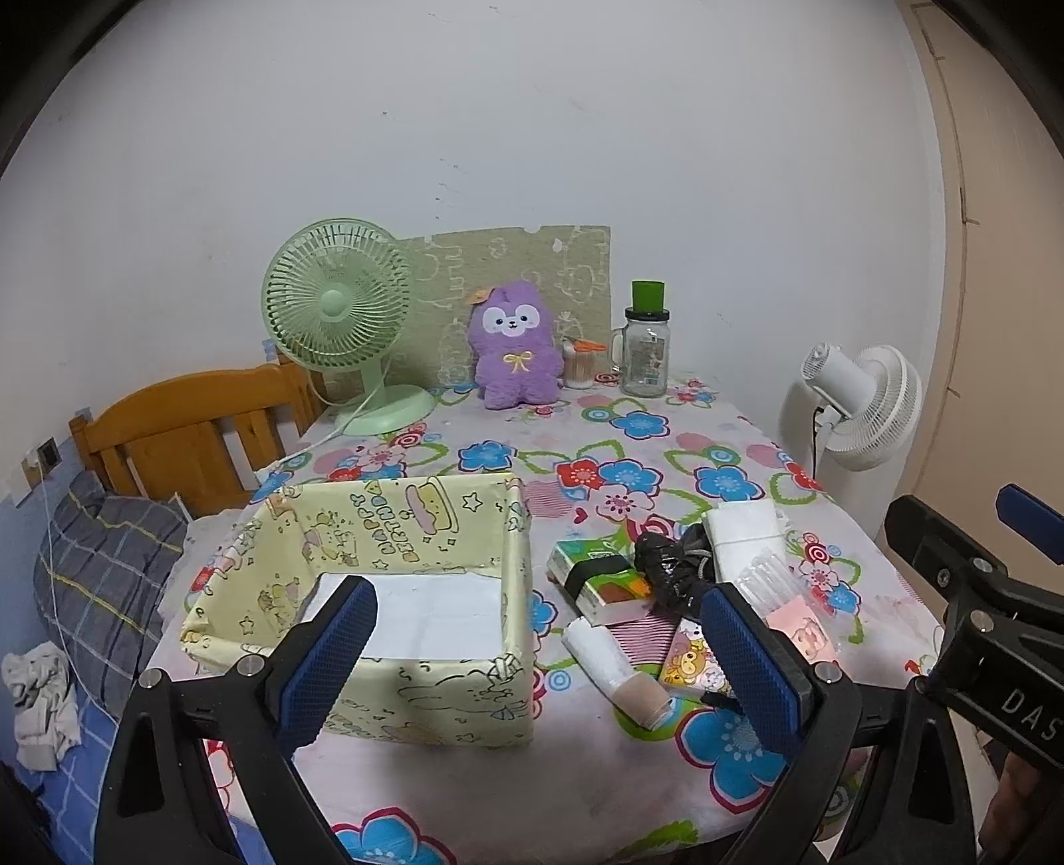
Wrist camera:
If this photo were flipped left-to-right, would the purple plush toy be to the right or left of the green desk fan?
[a] left
[b] right
Answer: [a]
Suppose the picture is drawn on a screen starting at its bottom row. Which shows up first, the green desk fan or the white tissue pack at (742, 525)?
[a] the green desk fan
[b] the white tissue pack
Answer: [b]
To crop the white tissue pack at (742, 525) out of the photo while keeping the purple plush toy, which edge should you trim from: top or bottom?
[a] bottom
[b] top
Answer: [a]
When painting this scene from back to front, would the green desk fan be painted before the white tissue pack at (742, 525)?
[a] yes
[b] no
Answer: [a]
To line the green lid up horizontally with the green desk fan in the image, which way should it not slide, right or left?
[a] left
[b] right
Answer: [b]
